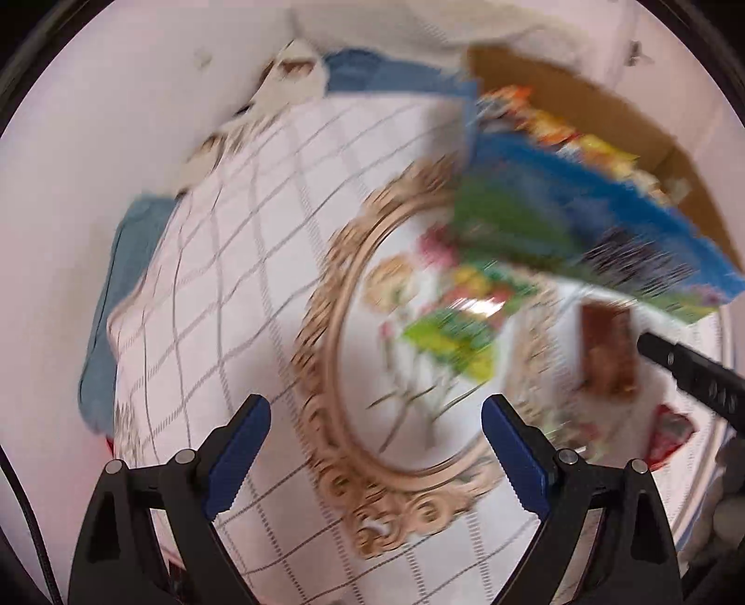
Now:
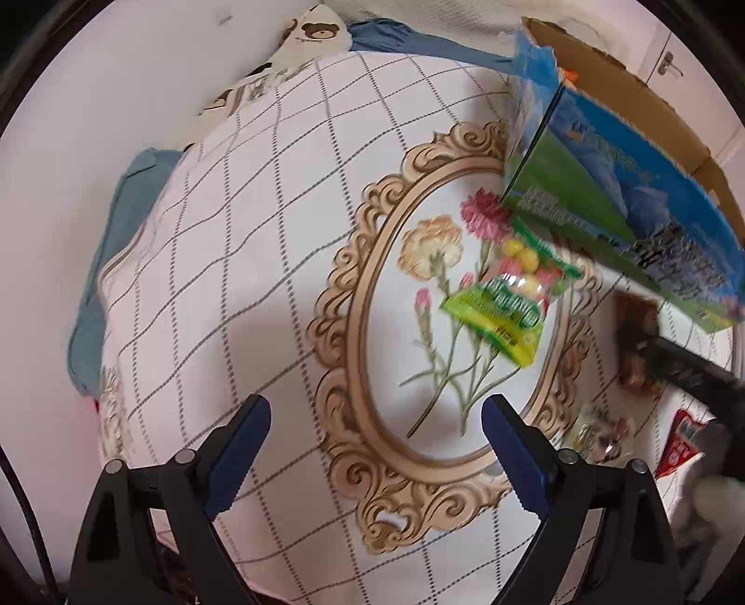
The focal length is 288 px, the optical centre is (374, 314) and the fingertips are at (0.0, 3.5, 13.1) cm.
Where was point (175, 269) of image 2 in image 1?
[176, 315]
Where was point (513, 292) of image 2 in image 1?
[462, 318]
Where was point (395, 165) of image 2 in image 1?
[357, 210]
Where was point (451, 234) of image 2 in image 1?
[409, 269]
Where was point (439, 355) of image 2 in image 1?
[402, 379]
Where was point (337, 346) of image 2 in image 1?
[316, 376]
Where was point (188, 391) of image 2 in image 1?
[194, 423]
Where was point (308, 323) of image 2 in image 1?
[290, 358]
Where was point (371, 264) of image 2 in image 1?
[341, 302]
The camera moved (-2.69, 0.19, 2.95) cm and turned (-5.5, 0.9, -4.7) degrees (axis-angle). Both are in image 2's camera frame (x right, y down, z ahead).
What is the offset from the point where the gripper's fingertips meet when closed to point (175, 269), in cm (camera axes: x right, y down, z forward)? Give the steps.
Match in image 1: (176, 315)
Lens distortion: too large to triangulate
Depth ~ 21.5 cm
Right of the camera ~ -18.3 cm
Down from the camera ~ -4.2 cm
Offset = (right, down, depth) - fingertips = (-18.3, -4.2, 21.5) - (0.0, 3.5, 13.1) = (-18.3, -7.7, 8.4) cm
Would closing now pinch that exact spot? no
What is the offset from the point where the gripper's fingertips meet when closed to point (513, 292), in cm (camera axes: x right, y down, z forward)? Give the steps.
Match in image 1: (462, 318)
Lens distortion: too large to triangulate
Depth ~ 17.3 cm
Right of the camera ~ 9.1 cm
Down from the camera ~ -1.5 cm
Offset = (right, down, depth) - fingertips = (9.1, -1.5, 17.3) - (0.0, 3.5, 13.1) = (9.1, -5.0, 4.2) cm
Would closing now pinch that exact spot? no
